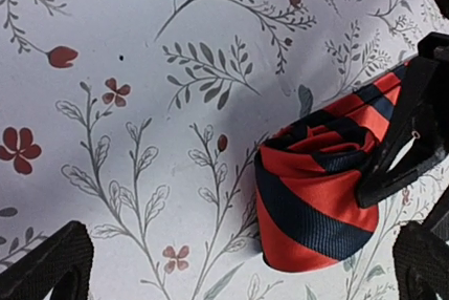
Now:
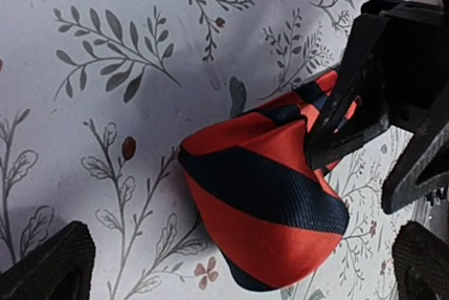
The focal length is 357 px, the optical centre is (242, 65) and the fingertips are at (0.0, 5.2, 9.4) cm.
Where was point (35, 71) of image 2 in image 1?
[153, 92]
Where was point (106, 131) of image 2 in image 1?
[205, 131]
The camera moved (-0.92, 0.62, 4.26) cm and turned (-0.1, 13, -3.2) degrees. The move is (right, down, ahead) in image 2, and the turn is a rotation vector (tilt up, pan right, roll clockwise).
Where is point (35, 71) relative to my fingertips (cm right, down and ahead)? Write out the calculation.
In image 1: (153, 92)
Lens distortion: too large to triangulate
Depth ≈ 9.4 cm
Right of the camera ≈ -6.2 cm
Down from the camera ≈ 0.2 cm
Offset = (right, down, depth) - fingertips = (-6.2, 0.2, 9.4) - (0.0, 5.2, 9.4) = (-6.2, -5.0, 0.0) cm
Would the fingertips close on that exact spot? no
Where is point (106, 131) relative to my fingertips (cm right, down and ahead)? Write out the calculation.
In image 1: (205, 131)
Lens distortion: too large to triangulate
Depth ≈ 11.1 cm
Right of the camera ≈ -4.5 cm
Down from the camera ≈ 2.2 cm
Offset = (right, down, depth) - fingertips = (-4.5, 2.2, 11.1) - (0.0, 5.2, 9.4) = (-4.5, -3.0, 1.7) cm
Would the fingertips close on that exact spot? no
